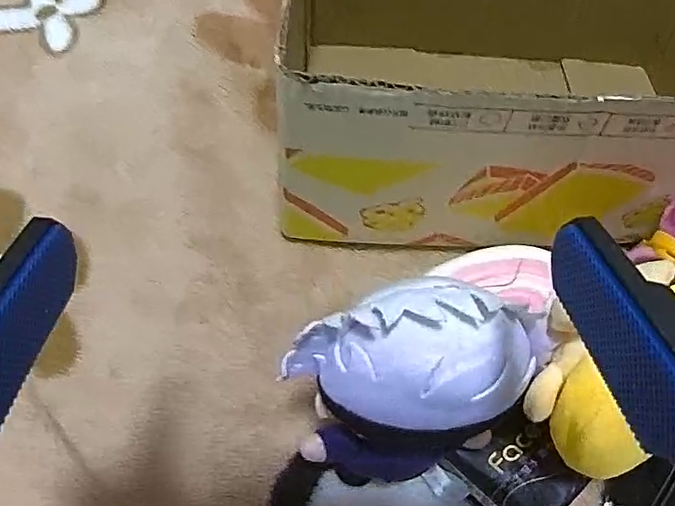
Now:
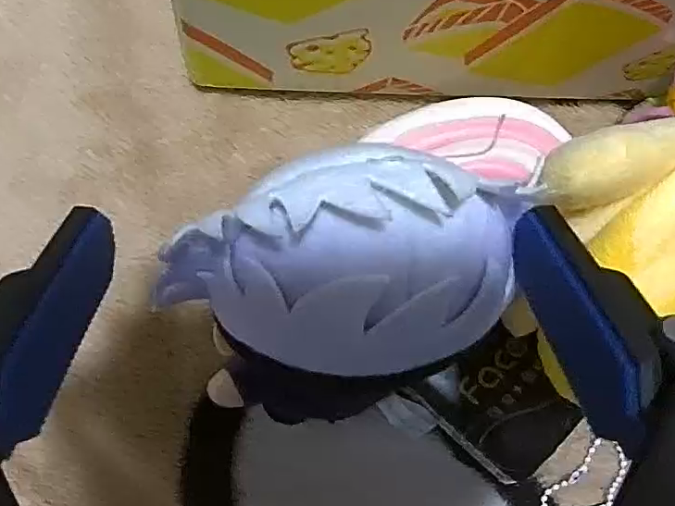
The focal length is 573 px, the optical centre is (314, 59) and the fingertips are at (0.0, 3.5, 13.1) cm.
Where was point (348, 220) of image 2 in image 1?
[419, 321]
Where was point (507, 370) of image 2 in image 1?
[525, 448]
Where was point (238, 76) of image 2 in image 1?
[321, 231]
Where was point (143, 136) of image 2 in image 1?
[242, 272]
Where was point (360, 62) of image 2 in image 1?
[415, 221]
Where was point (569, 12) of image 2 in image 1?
[572, 180]
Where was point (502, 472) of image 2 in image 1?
out of view
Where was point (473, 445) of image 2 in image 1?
out of view
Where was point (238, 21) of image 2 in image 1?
[326, 191]
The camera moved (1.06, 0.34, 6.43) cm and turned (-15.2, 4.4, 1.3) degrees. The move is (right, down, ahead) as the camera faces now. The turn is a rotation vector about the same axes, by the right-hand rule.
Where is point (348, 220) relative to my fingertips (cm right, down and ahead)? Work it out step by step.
Same point in image 1: (419, 321)
Lens distortion: too large to triangulate
Depth by eye: about 9.3 cm
Right of the camera = (x - centre x) * depth / focal length = (348 - 314) * 9.3 / 573 = 0.6 cm
Down from the camera = (y - centre y) * depth / focal length = (220 - 59) * 9.3 / 573 = 2.6 cm
From the fingertips = (right, down, depth) - fingertips = (0.6, 2.6, 9.3) - (0.0, 3.5, 13.1) = (0.6, -0.9, -3.8) cm
Between the fingers? maybe
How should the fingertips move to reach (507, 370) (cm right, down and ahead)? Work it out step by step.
Same point in image 1: (525, 448)
Lens distortion: too large to triangulate
Depth by eye: about 14.7 cm
Right of the camera: about 5.8 cm
Down from the camera: about 9.4 cm
From the fingertips = (right, down, depth) - fingertips = (5.8, 9.4, 14.7) - (0.0, 3.5, 13.1) = (5.8, 5.9, 1.6) cm
Between the fingers? no
